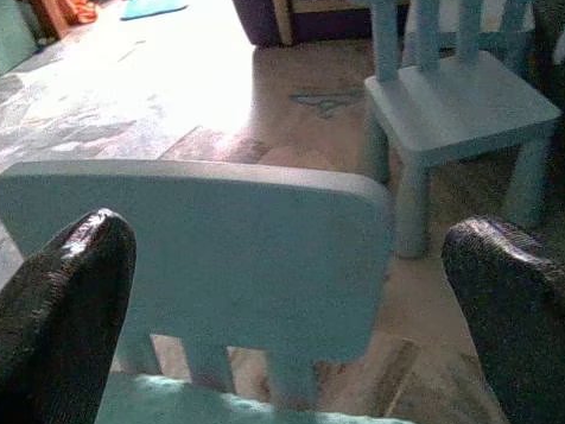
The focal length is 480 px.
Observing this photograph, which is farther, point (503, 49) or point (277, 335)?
point (503, 49)

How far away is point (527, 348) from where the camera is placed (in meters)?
0.080

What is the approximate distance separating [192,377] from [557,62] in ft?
3.127

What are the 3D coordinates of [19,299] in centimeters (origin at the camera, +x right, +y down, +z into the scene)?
(-3.7, 1.3, 6.6)

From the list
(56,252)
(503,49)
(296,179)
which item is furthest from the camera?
(503,49)

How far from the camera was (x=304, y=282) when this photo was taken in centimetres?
39.4

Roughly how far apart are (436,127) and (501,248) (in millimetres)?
921

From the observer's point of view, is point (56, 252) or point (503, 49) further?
point (503, 49)

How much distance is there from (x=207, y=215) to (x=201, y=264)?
5.4 centimetres

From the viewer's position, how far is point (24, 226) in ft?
1.455

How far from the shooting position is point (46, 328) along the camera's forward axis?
62 mm

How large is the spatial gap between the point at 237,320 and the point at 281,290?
65 mm

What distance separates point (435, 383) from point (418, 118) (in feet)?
1.669

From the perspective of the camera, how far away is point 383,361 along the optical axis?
0.954m

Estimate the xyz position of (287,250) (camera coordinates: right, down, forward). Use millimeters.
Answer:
(4, 30, 378)

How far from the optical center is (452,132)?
36.83 inches

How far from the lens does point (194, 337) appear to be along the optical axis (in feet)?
1.582

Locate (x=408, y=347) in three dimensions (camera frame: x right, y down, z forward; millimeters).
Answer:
(247, 266, 972)

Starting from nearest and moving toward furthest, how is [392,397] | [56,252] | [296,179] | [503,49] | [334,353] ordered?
1. [56,252]
2. [296,179]
3. [334,353]
4. [392,397]
5. [503,49]

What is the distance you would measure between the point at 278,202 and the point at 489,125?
72.1cm

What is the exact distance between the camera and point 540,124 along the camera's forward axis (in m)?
0.927

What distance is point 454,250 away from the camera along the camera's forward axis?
105 mm

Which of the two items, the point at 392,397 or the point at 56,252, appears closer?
the point at 56,252
